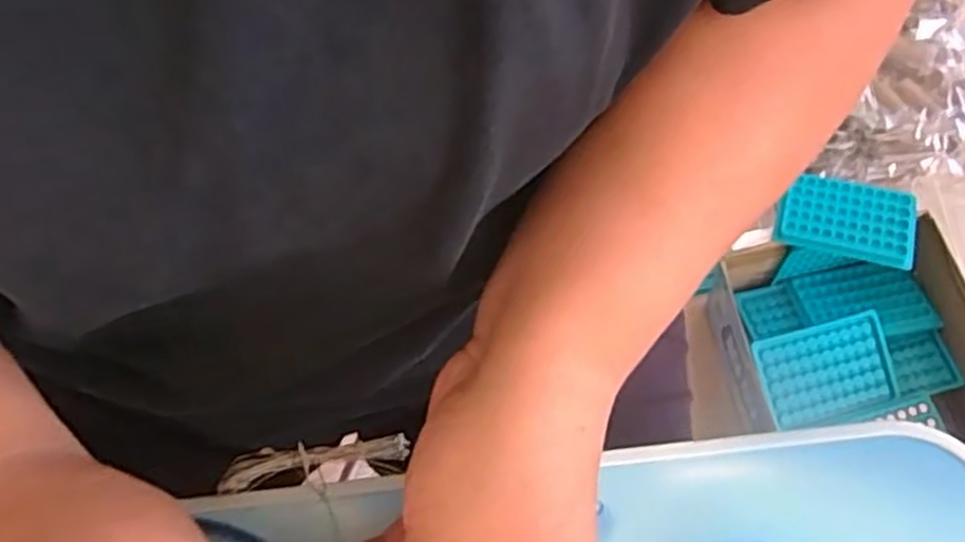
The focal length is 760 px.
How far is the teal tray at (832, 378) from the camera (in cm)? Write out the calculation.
Edges: (762, 392), (890, 359)
Physical size ≈ 13.2 cm
Apparent size = √((890 − 762)² + (392 − 359)²) = 132 px
Distance = focal length × physical size / apparent size = 760 × 13.2 / 132 = 76.0 cm
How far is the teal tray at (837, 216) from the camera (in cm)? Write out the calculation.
Edges: (776, 208), (916, 234)
Physical size ≈ 14.4 cm
Apparent size = √((916 − 776)² + (234 − 208)²) = 142 px
Distance = focal length × physical size / apparent size = 760 × 14.4 / 142 = 77.1 cm
